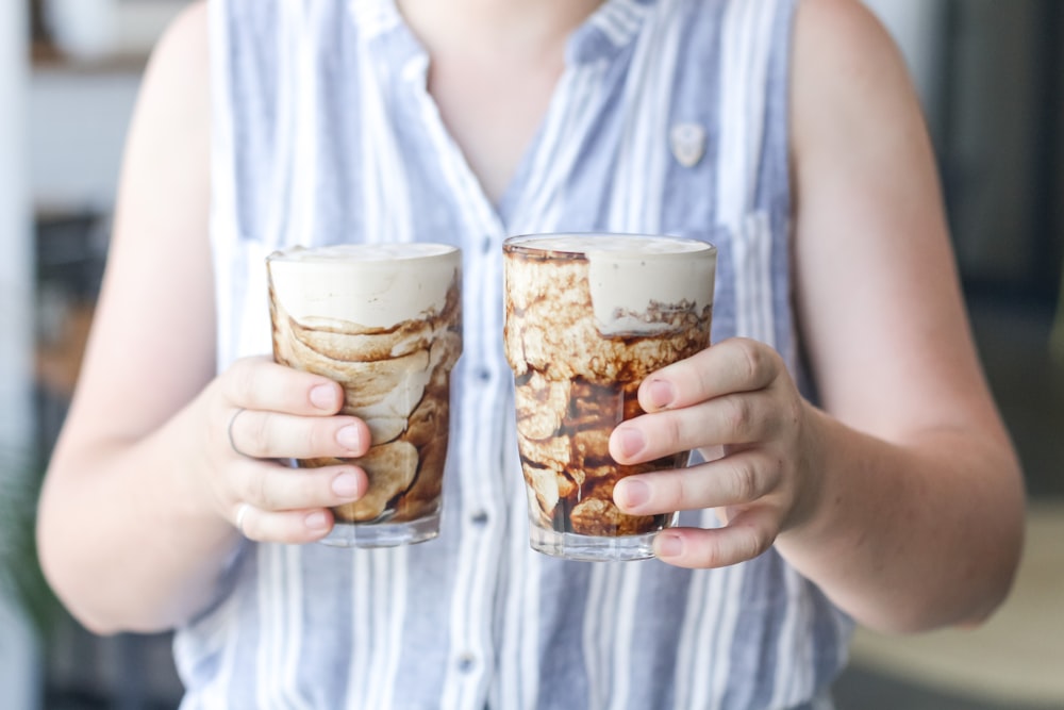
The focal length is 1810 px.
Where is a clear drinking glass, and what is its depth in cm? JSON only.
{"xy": [596, 372], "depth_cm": 67.9}
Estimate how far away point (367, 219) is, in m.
0.872
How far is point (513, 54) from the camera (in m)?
0.899
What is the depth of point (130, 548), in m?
0.833
